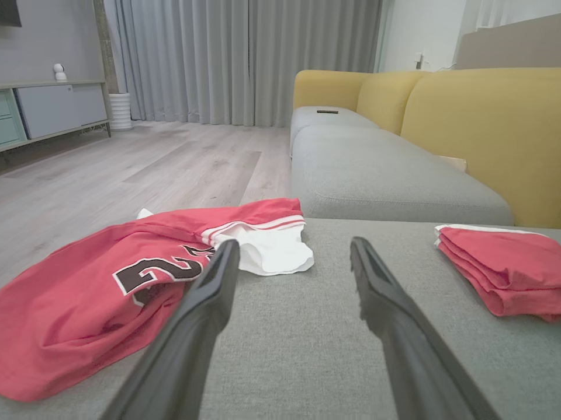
[request] What is the distance between the camera and the yellow backrest located at (x=533, y=135)? Answer in mm. Digits only.
[reply] 704
[request] Tell me the distance from the camera to the jersey located at (x=94, y=297). Answer in mm. Digits only.
[reply] 245
[request] Compute the depth of the folded garment located at (x=527, y=275) in camera coordinates. Answer in mm. Digits only.
[reply] 262
[request] Estimate how far the yellow backrest located at (x=533, y=135) lies from the jersey located at (x=94, y=297) in the physical scene. Answer in mm. Digits only.
[reply] 980
[request] What's the depth of the spot at (x=225, y=181) in this frame? Answer in mm. Digits only.
[reply] 1801
[request] How far is the spot at (x=85, y=179) from me, looking through this camera? Answer in mm. Digits only.
[reply] 1761
[request] what depth is the spot at (x=2, y=129) at
Answer in mm. Digits only.
[reply] 1745
[request] Find the real distance, not the image one, between the folded garment located at (x=527, y=275) and the spot at (x=2, y=129). Answer in mm. Digits only.
[reply] 2497
